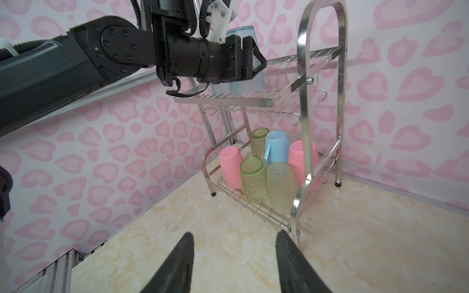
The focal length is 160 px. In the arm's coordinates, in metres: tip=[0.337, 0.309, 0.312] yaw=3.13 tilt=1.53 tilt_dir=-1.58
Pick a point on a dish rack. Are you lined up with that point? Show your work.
Dish rack: at (304, 76)
Where the gripper would land if it went straight down: below the image
Error right in the image ≈ 0.114 m
Error up in the image ≈ 0.180 m
Image right, in the arm's axes = (cos(yaw), sin(yaw)) = (cos(3.13), sin(3.13)) = (-1.000, 0.012)
Image up, in the arm's axes = (-sin(yaw), cos(yaw)) = (-0.012, -1.000)
Move = error right · image right + error up · image up = 0.114 · (-1.000, 0.012) + 0.180 · (-0.012, -1.000) = (-0.116, -0.179) m
New position = tip + move = (0.337, 0.309) + (-0.116, -0.179) = (0.221, 0.130) m
Length of the move = √((-0.116)² + (-0.179)²) = 0.213 m
Lined up (within 0.02 m)? 0.213 ≥ 0.02, so no
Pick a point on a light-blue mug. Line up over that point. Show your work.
Light-blue mug: at (276, 147)
Where the gripper would land if it went straight down: below the image
Error right in the image ≈ 0.087 m
Error up in the image ≈ 0.336 m
Image right, in the arm's axes = (cos(yaw), sin(yaw)) = (cos(3.13), sin(3.13)) = (-1.000, 0.012)
Image up, in the arm's axes = (-sin(yaw), cos(yaw)) = (-0.012, -1.000)
Move = error right · image right + error up · image up = 0.087 · (-1.000, 0.012) + 0.336 · (-0.012, -1.000) = (-0.091, -0.335) m
New position = tip + move = (0.337, 0.309) + (-0.091, -0.335) = (0.246, -0.026) m
Length of the move = √((-0.091)² + (-0.335)²) = 0.347 m
Lined up to begin with (within 0.02 m)? 0.347 ≥ 0.02, so no
